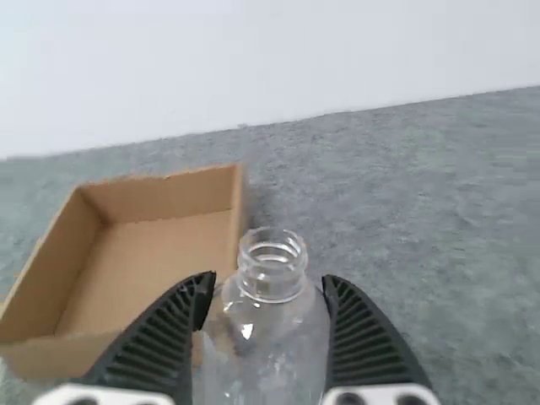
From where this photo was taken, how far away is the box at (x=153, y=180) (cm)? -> Depth: 35.5 cm.
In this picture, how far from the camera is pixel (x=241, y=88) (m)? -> That's 0.485 m.
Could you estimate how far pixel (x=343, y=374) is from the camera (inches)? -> 3.3 in, roughly.
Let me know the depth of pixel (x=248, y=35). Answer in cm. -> 44.5 cm, roughly.
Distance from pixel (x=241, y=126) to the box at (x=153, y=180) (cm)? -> roughly 19.1 cm
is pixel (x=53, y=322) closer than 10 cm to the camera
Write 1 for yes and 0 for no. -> 0
